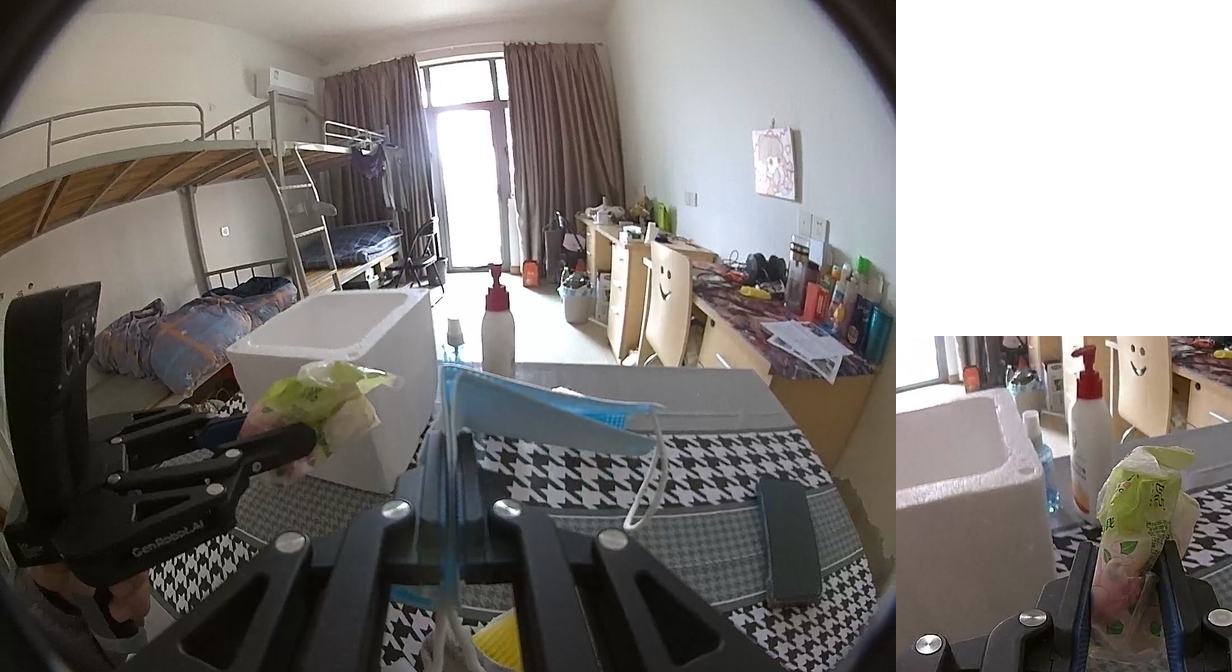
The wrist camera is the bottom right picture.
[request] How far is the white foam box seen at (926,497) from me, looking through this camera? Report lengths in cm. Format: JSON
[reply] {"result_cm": 18.5}
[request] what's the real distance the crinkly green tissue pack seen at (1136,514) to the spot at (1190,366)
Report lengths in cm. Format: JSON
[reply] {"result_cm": 105.3}
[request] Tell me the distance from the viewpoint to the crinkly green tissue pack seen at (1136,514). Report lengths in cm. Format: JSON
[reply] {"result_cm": 11.0}
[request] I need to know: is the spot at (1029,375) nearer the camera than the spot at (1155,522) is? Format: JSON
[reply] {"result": false}
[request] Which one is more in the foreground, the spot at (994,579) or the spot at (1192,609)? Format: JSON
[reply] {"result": "spot at (1192,609)"}
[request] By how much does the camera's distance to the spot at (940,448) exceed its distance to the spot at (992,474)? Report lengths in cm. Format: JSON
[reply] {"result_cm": 12.4}
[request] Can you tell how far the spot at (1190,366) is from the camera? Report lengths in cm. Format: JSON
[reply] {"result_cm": 99.1}
